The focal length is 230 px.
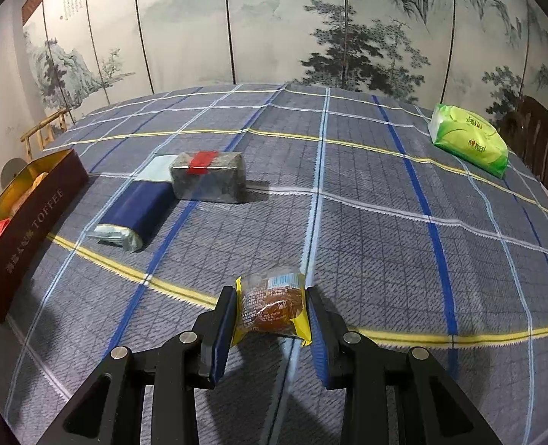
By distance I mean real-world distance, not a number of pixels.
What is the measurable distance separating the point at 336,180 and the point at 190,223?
13.4 cm

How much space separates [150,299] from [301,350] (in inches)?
3.89

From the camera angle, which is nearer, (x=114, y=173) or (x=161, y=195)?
(x=161, y=195)

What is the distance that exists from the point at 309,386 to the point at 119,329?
4.69 inches

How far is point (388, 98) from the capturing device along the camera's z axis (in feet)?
1.404

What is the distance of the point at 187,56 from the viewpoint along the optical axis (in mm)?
873

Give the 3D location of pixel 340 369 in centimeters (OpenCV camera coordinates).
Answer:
(2.2, 4.8, 6.4)

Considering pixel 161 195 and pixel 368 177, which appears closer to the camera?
pixel 161 195

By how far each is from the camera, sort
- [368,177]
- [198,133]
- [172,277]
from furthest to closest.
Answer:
1. [198,133]
2. [368,177]
3. [172,277]

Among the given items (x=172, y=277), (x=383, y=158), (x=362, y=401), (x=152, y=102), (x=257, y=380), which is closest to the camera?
(x=362, y=401)

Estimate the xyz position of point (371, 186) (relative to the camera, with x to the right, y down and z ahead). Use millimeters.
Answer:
(90, -33, 202)

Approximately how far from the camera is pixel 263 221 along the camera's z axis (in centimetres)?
17.5

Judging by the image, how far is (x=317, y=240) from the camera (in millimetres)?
161

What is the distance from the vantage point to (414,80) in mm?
746

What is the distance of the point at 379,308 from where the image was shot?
0.124 metres

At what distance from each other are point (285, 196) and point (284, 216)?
0.024 m

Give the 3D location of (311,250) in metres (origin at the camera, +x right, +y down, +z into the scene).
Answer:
(0.025, 0.018, 0.156)

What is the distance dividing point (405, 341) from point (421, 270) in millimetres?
55

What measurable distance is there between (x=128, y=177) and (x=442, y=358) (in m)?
0.332

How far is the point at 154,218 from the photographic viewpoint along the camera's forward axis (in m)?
0.173

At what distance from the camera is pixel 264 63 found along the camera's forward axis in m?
0.857

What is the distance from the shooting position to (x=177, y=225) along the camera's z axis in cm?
17.5

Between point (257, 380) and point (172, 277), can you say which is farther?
point (172, 277)
